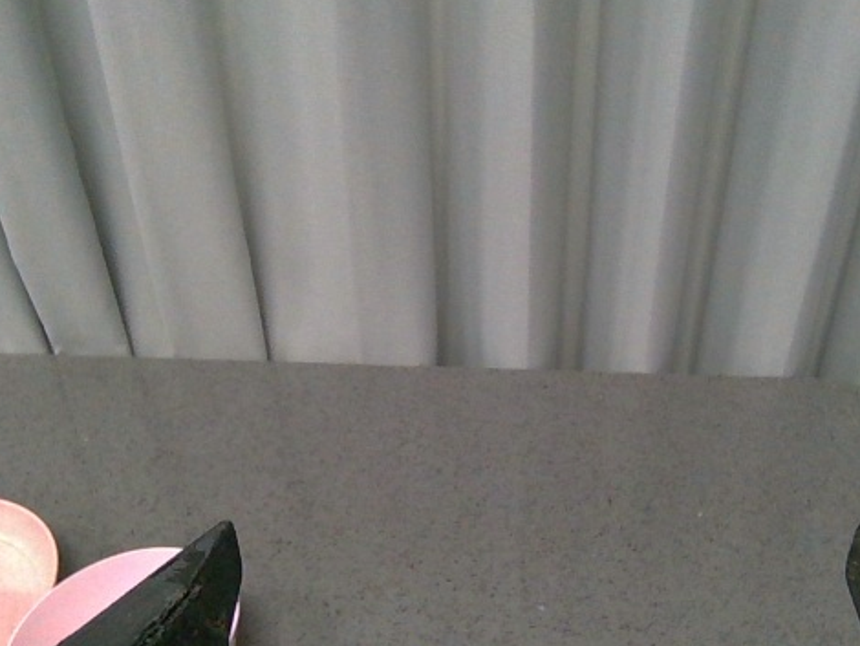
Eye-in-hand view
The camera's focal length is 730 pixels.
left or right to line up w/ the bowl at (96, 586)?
left
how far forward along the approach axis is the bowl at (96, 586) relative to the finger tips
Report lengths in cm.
23.7
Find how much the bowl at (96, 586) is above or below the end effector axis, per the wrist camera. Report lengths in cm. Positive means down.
25.8
